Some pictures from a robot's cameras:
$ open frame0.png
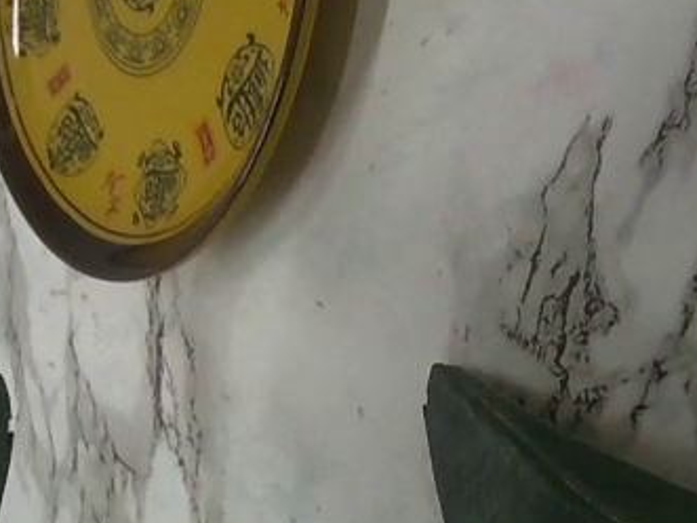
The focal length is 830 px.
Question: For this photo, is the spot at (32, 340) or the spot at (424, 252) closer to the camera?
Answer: The spot at (424, 252).

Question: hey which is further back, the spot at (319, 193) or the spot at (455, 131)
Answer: The spot at (319, 193).

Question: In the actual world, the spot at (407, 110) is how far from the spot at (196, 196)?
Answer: 5.9 centimeters.

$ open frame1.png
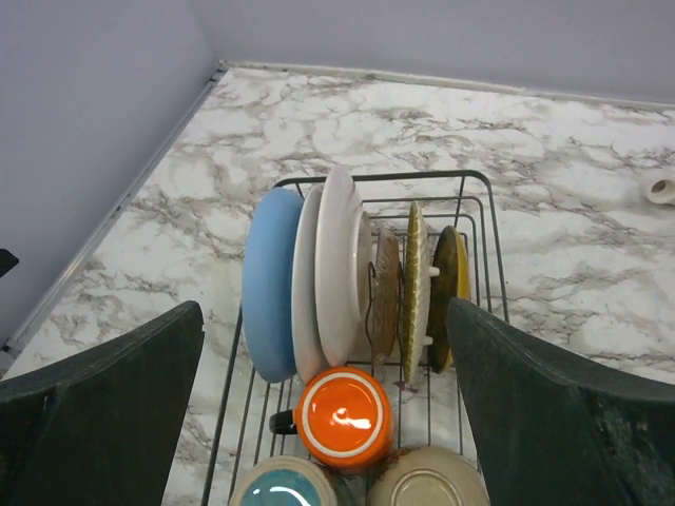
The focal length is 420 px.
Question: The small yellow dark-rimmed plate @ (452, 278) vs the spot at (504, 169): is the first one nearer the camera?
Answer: Yes.

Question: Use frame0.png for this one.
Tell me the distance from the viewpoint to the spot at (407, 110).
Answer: 15.5 centimeters.

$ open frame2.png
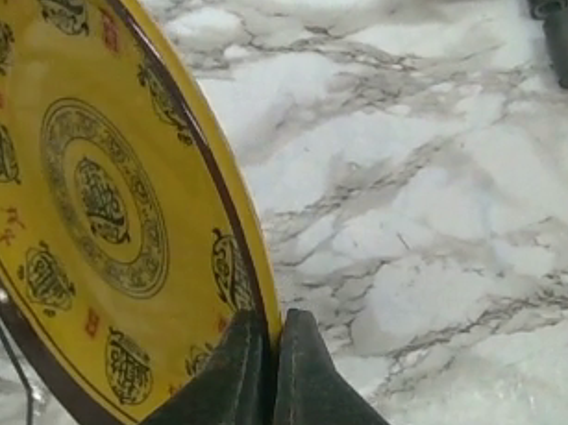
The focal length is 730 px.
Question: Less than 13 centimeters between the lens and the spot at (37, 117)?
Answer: No.

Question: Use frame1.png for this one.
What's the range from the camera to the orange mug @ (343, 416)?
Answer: 35.2 centimeters.

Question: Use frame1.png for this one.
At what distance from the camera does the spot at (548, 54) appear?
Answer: 61.3 centimeters.

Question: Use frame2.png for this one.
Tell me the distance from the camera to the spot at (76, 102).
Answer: 18.0 centimeters.

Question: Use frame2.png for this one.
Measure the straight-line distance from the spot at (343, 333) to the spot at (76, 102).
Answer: 23.7 centimeters.

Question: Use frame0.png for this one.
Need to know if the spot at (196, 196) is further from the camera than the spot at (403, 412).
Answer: Yes.

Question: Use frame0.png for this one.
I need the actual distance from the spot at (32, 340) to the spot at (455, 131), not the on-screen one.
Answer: 18.7 centimeters.

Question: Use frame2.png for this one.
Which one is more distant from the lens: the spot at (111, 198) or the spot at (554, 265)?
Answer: The spot at (554, 265).

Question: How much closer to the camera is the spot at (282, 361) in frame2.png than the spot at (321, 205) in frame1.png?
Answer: 22.0 centimeters.

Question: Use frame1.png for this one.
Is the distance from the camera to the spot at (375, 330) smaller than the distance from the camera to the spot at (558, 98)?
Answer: Yes.

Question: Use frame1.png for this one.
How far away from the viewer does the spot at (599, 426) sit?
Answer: 6.1 centimeters.

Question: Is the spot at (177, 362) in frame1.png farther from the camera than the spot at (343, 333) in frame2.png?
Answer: No.

